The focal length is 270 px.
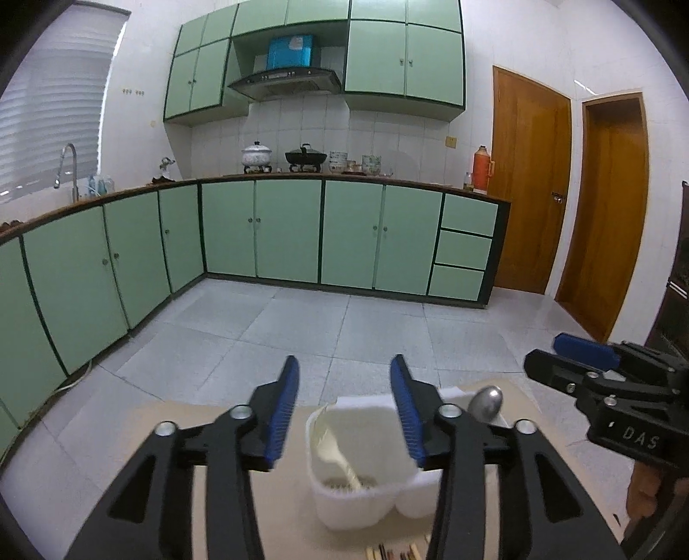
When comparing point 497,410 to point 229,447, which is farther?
point 497,410

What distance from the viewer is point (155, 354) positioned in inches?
40.83

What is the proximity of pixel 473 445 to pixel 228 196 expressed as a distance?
6.223 feet

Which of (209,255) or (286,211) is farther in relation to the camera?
(209,255)

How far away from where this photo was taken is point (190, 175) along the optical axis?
2.063m

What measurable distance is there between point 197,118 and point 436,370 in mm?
2559

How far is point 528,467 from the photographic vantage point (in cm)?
4.9

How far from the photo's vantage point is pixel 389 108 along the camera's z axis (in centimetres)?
158.5

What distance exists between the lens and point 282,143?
1.897 meters

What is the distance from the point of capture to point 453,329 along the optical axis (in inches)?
57.61

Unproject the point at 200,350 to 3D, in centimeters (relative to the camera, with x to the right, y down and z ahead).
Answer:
(-70.0, 27.9, 112.5)

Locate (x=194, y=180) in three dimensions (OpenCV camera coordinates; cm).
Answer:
(-106.5, -79.9, 153.5)

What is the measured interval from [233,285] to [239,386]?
102.4cm

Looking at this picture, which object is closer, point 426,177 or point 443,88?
point 443,88

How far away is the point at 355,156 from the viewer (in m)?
1.882

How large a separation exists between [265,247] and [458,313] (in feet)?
4.535

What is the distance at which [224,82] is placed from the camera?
52.73 inches
